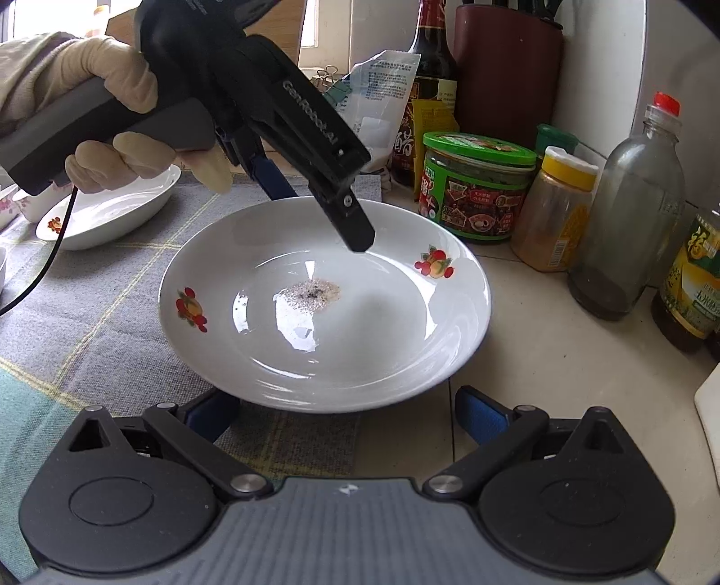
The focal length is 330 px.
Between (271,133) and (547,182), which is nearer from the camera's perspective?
(271,133)

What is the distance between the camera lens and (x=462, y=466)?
0.062 m

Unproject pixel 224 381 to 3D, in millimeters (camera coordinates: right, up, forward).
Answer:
(-47, -27, 120)

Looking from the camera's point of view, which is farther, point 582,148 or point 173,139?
point 582,148

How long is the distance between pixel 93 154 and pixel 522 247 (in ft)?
0.994

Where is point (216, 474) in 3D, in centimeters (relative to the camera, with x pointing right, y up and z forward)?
(-2.6, -3.3, 5.8)

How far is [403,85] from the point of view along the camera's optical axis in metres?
0.278

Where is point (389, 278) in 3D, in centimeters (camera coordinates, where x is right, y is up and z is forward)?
(2.7, 2.1, 21.5)

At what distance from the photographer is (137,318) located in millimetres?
189

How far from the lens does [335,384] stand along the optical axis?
0.147 meters

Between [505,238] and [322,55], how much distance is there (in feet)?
1.416

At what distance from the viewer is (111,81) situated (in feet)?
0.330

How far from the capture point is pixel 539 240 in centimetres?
23.6

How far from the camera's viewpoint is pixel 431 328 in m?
0.172

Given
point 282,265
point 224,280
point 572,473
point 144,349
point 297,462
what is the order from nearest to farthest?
point 572,473, point 297,462, point 144,349, point 224,280, point 282,265

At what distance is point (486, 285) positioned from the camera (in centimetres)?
15.6

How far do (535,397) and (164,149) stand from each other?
0.240 meters

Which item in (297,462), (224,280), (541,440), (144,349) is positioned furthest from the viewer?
(224,280)

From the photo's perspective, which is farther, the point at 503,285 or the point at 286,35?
the point at 286,35

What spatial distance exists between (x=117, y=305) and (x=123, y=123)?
0.129 metres

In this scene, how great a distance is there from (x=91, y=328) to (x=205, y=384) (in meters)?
0.109

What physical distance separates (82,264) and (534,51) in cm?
49.1

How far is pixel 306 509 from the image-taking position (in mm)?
50
